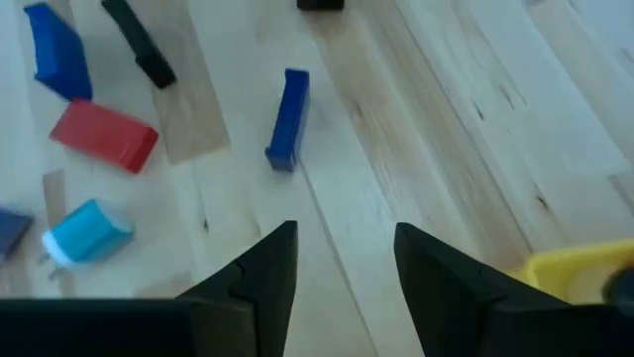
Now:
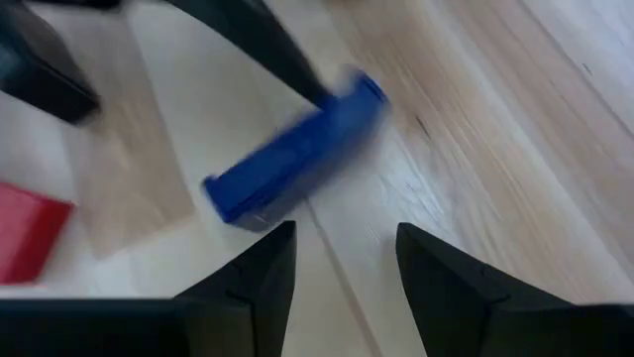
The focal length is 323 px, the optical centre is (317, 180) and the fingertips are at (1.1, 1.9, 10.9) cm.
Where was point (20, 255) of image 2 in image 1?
[135, 155]
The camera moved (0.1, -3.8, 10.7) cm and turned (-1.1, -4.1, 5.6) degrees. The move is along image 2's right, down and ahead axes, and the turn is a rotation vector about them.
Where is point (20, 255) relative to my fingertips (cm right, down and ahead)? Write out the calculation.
In image 1: (135, 155)
Lens distortion: small
With the camera's turn undone = (135, 155) rotated by (1.1, 4.1, -5.6) degrees = (162, 166)
Parallax in x = 162 - 20 = 142 px
Pixels from centre = 162 - 317 = -155 px
Depth = (focal length * move right - pixels from centre * move ahead) / parallax = (323 * 0.1 - (-155) * 10.7) / 142 = (32.3 - (-1658.5)) / 142 = 1690.8 / 142 = 11.9 cm
Right of the camera ~ -11.1 cm
Down from the camera ~ 2.8 cm
Offset = (right, down, depth) - fingertips = (-11.1, 2.8, 11.9) - (1.1, 1.9, 10.9) = (-12.2, 0.9, 1.0) cm
Between the fingers? no
